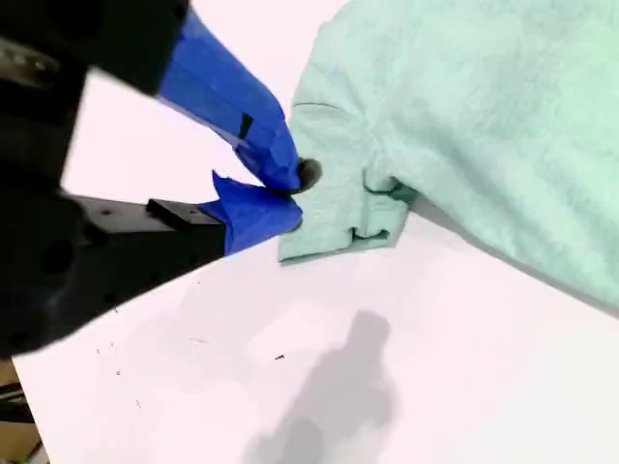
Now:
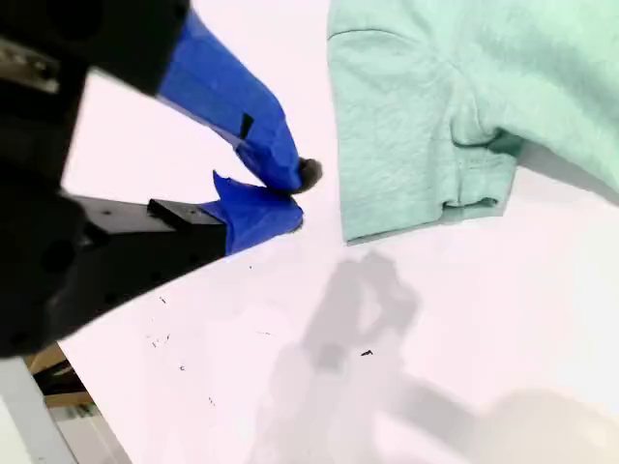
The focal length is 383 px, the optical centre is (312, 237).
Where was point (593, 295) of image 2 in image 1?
[450, 311]
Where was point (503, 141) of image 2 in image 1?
[400, 191]
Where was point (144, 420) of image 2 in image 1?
[71, 425]
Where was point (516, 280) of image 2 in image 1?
[399, 298]
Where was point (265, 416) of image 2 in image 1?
[185, 416]
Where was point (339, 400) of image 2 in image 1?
[251, 400]
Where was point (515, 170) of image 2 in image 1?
[407, 214]
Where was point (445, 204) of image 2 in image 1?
[354, 233]
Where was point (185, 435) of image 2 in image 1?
[107, 439]
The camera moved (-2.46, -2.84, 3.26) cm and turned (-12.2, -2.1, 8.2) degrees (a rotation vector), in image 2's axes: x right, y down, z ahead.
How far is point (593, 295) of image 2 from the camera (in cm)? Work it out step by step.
Match in image 1: (450, 311)
Lens distortion: small
Without the rotation = (450, 311) rotated by (12.2, 2.1, -8.2) degrees = (468, 208)
Shift in x = 468 - 593 = -125 px
Pixels from centre = 468 - 312 = 156 px
Depth = (focal length × move right - pixels from centre × move ahead) / shift = (383 × (-2.46) - 156 × 3.26) / (-125) = (-942.18 - 508.56) / (-125) = -1450.74 / (-125) = 11.6 cm
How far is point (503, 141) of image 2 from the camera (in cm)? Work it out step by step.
Match in image 1: (400, 191)
Lens distortion: small
Without the rotation = (400, 191) rotated by (12.2, 2.1, -8.2) degrees = (406, 90)
Shift in x = 406 - 503 = -97 px
Pixels from centre = 406 - 312 = 94 px
Depth = (focal length × move right - pixels from centre × move ahead) / shift = (383 × (-2.46) - 94 × 3.26) / (-97) = (-942.18 - 306.44) / (-97) = -1248.62 / (-97) = 12.9 cm
